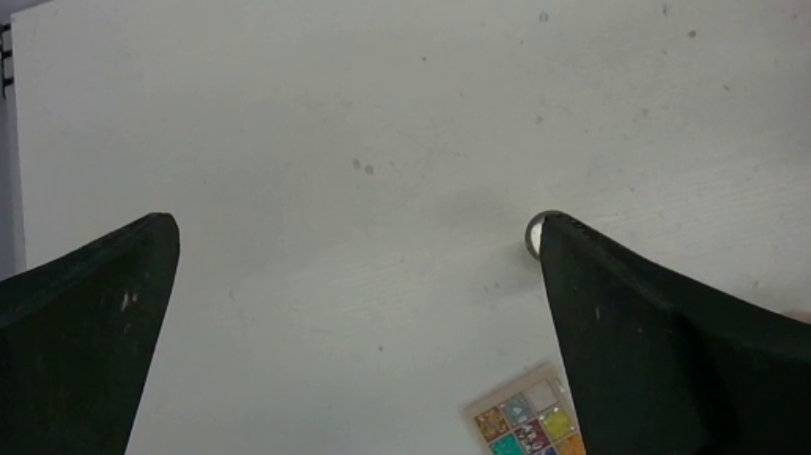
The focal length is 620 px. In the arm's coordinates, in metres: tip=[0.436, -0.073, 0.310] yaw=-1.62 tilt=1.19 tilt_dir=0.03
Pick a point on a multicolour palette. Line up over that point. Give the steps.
Multicolour palette: at (533, 452)
Spot straight below the gripper: (459, 302)
Error right in the image ≈ 0.044 m
Error up in the image ≈ -0.099 m
Image right, in the arm's axes = (cos(yaw), sin(yaw)) = (cos(-1.62), sin(-1.62)) = (-0.049, -0.999)
Image up, in the arm's axes = (-sin(yaw), cos(yaw)) = (0.999, -0.049)
Move = error right × image right + error up × image up = 0.044 × (-0.049, -0.999) + (-0.099) × (0.999, -0.049) = (-0.101, -0.039) m
Target = tip + move = (0.436, -0.073) + (-0.101, -0.039) = (0.335, -0.112) m
Distance to move = √((-0.101)² + (-0.039)²) = 0.108 m
Lined up to begin with (within 0.02 m)? 0.108 ≥ 0.02, so no
